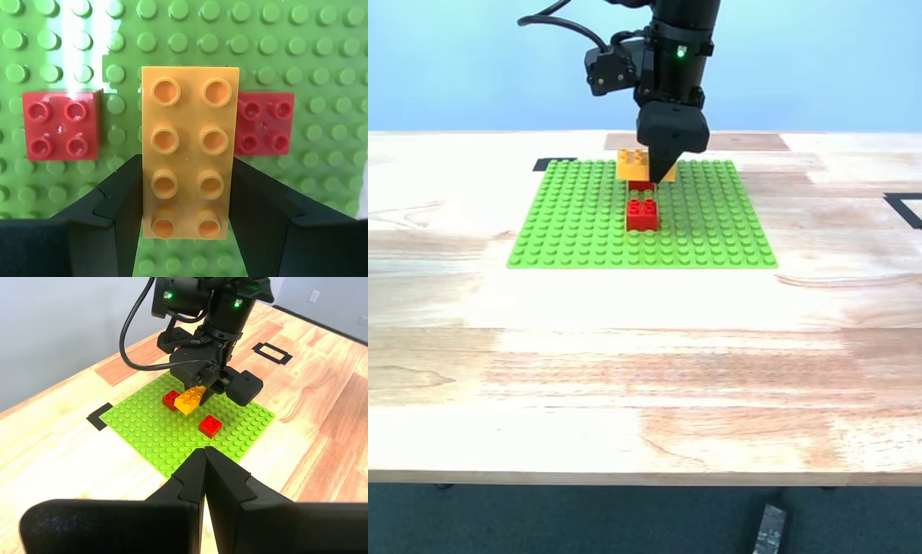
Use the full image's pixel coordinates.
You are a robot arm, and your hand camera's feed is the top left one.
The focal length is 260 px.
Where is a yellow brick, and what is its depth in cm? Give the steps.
Position in the image: (188, 148)
Opposite edges: (187, 238), (190, 67)
Size in pixels = sqrt((190 - 187)^2 + (238 - 67)^2) = 171 px
Actual size ≈ 6.3 cm
Distance from the camera = focal length * actual size / size in pixels = 260 * 6.3 / 171 = 9.6 cm
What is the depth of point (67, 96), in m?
0.12
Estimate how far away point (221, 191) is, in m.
0.09
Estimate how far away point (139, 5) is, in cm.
12.8
